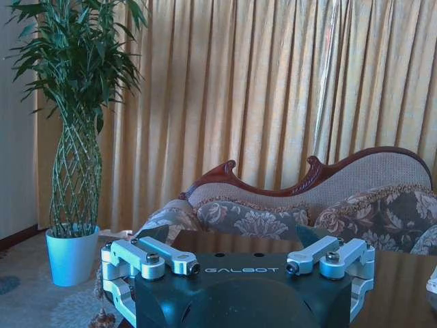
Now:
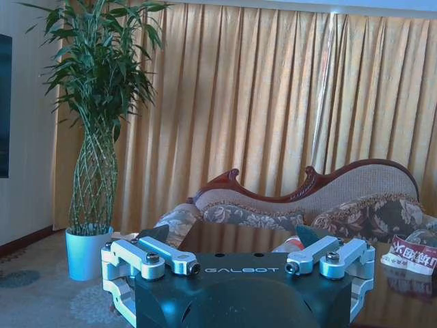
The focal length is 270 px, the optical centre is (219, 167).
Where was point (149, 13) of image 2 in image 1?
out of view
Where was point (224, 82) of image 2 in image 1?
[218, 65]
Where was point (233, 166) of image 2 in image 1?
[230, 157]
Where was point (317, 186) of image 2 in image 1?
[321, 177]
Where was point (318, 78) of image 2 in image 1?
[320, 59]
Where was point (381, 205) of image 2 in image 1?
[394, 198]
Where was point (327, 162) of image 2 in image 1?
[330, 152]
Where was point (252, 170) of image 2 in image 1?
[250, 161]
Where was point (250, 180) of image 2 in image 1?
[248, 172]
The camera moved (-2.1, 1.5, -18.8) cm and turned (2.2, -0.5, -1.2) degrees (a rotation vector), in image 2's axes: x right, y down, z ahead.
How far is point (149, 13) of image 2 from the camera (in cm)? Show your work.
In image 1: out of view, so can't triangulate
Depth ≈ 252.5 cm
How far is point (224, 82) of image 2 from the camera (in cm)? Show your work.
In image 1: (218, 65)
Lens distortion: small
With the camera's turn undone = (218, 65) rotated by (-2.2, 0.5, 1.2) degrees = (222, 77)
Disparity in y = 77 − 82 = -5 px, too small to triangulate
Depth ≈ 253.8 cm
